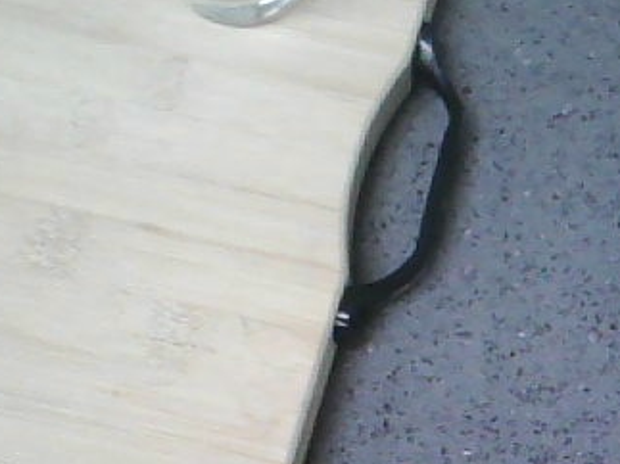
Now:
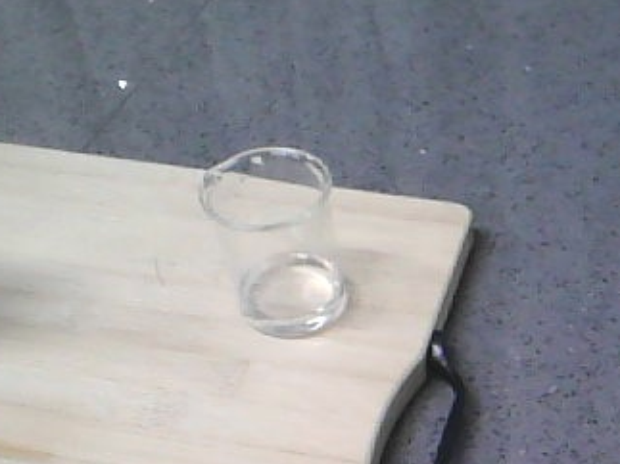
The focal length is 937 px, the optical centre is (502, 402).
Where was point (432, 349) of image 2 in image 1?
[421, 49]
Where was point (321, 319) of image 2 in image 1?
out of view
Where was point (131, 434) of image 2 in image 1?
[46, 158]
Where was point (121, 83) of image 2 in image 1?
out of view
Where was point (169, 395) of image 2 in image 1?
[89, 105]
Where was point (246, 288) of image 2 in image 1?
out of view
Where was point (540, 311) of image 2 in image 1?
out of view
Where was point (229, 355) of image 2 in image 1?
[160, 49]
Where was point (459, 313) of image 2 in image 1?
out of view
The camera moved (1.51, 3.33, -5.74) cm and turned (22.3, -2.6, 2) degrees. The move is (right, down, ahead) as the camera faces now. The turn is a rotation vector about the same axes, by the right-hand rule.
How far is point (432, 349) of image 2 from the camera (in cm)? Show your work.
Match in image 1: (421, 49)
Lens distortion: small
With the camera's turn undone = (421, 49) rotated by (-22.3, 2.6, -2) degrees = (463, 432)
Disparity in y = 432 - 349 = 83 px
Pixels from centre = 432 - 402 = 30 px
Depth = (focal length * move down - pixels from centre * move ahead) / disparity = (937 * 3.33 - 30 * (-5.74)) / 83 = (3120.21 - (-172.2)) / 83 = 3292.41 / 83 = 39.7 cm
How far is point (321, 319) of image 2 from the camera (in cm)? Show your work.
Match in image 1: out of view, so can't triangulate
Estimated depth: about 38.7 cm
